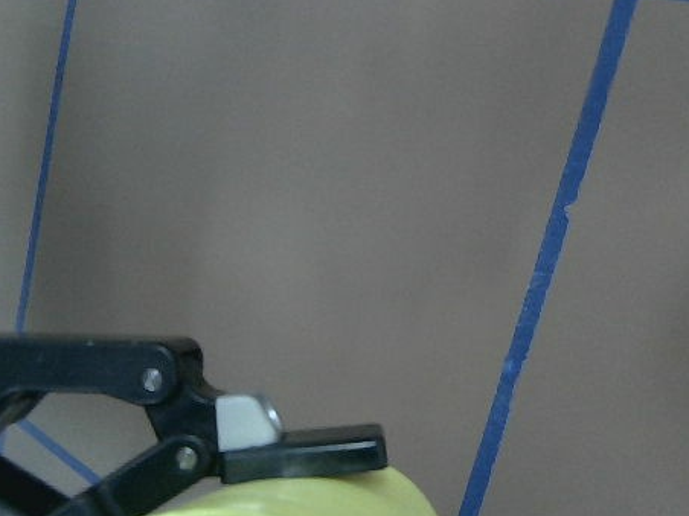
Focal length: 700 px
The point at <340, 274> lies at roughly 398 millimetres from the camera.
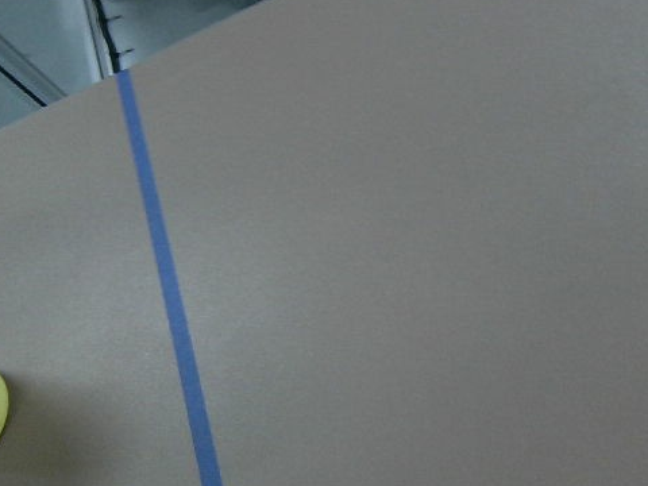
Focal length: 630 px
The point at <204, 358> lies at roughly 342 millimetres from the camera.
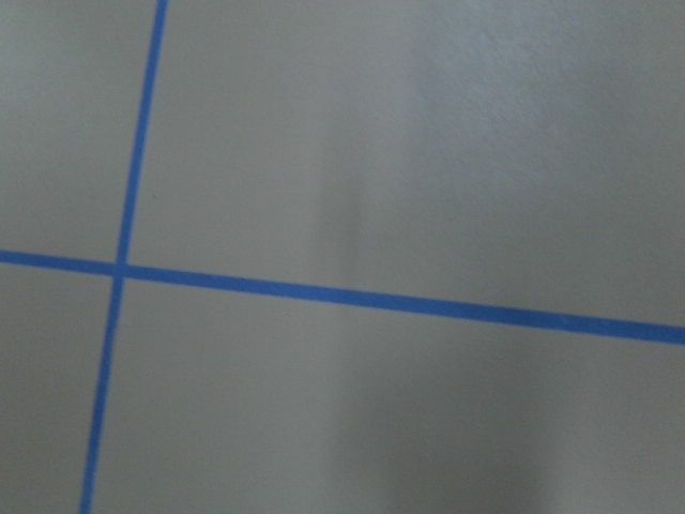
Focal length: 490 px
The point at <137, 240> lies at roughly 362 millimetres from the camera.
